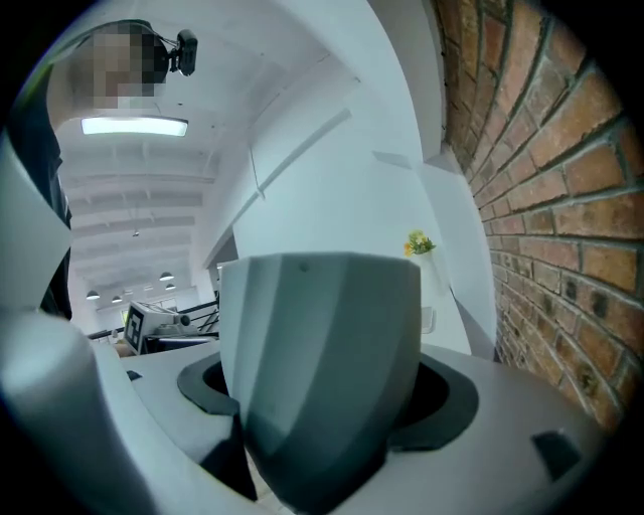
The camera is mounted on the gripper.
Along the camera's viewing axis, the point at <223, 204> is two hundred twenty-two centimetres out.
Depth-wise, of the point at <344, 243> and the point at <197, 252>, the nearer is the point at <344, 243>.
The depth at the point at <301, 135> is one hundred ten centimetres.
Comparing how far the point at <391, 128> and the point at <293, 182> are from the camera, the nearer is the point at <391, 128>.
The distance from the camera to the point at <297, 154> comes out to one hundred twenty centimetres.
